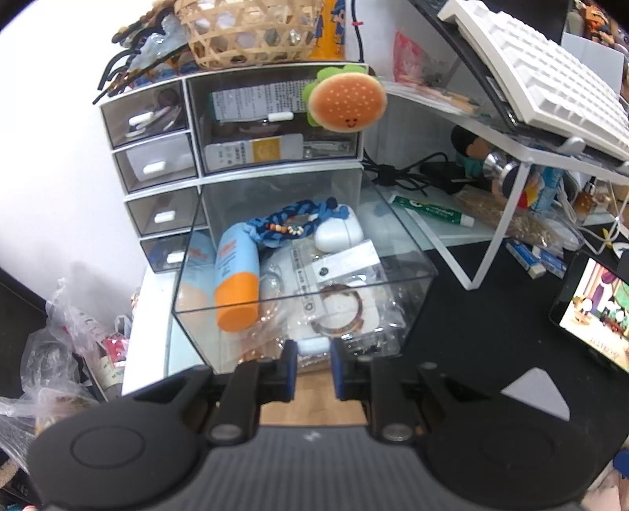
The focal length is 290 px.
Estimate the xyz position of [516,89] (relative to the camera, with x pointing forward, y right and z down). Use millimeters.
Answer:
(124, 133, -123)

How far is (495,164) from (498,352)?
152mm

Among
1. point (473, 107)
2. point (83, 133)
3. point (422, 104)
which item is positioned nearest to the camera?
point (473, 107)

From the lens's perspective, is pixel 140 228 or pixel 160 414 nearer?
pixel 160 414

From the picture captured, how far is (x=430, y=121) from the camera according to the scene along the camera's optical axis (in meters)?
0.372

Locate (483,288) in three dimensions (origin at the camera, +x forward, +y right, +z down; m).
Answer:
(0.252, 0.169, 0.011)

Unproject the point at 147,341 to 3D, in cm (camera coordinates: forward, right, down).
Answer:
(21.6, -14.1, 5.5)

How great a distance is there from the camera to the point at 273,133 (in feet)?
0.704

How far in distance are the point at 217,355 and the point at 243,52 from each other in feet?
0.645

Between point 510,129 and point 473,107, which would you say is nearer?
point 510,129

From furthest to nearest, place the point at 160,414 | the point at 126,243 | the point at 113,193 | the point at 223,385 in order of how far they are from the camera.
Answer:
the point at 126,243
the point at 113,193
the point at 223,385
the point at 160,414

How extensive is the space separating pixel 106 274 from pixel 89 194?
0.164 meters

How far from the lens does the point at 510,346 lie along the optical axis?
0.669 ft

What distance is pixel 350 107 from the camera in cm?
18.2

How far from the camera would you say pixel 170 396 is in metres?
0.073

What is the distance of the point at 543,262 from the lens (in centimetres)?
26.9

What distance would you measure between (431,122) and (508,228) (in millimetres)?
199

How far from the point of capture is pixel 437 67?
259 millimetres

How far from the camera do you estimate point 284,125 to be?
21.2 cm

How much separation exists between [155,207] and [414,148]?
0.378m

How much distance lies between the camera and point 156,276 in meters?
0.270

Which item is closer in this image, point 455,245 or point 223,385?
point 223,385

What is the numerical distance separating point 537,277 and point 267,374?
32.2 cm
